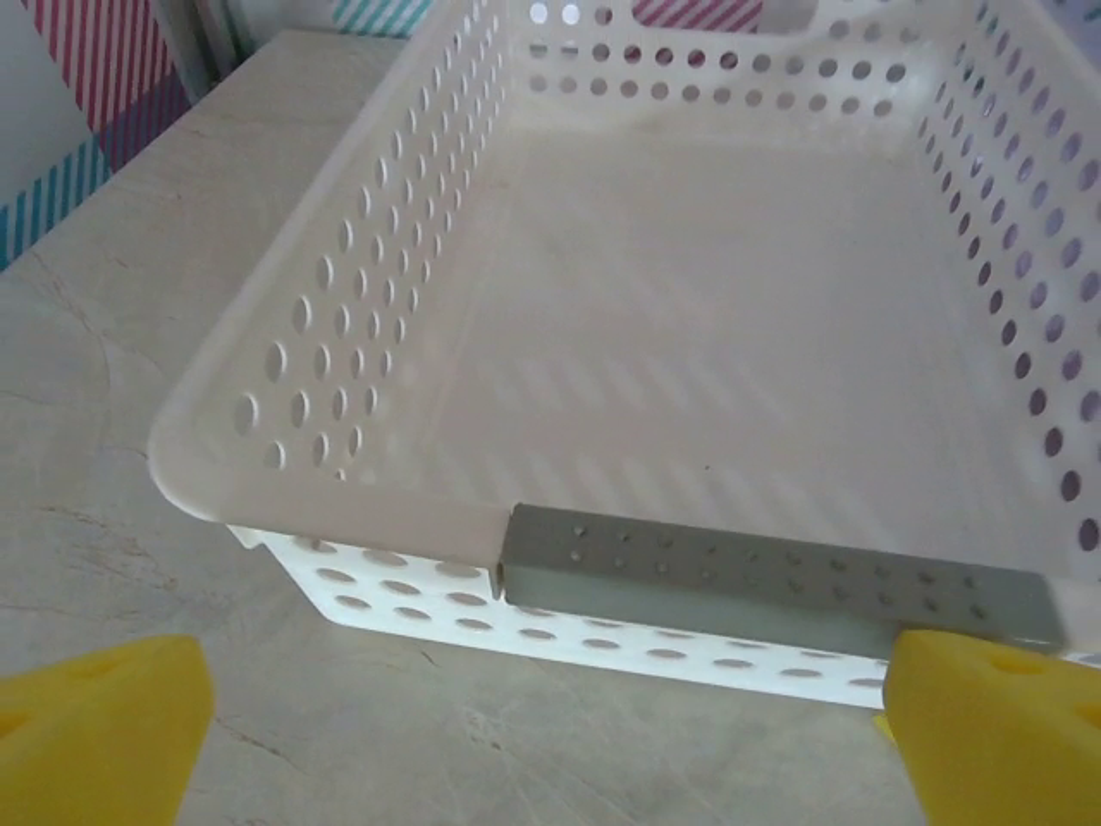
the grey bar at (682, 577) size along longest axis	3 in
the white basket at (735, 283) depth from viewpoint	10 in
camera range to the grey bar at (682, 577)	4 in
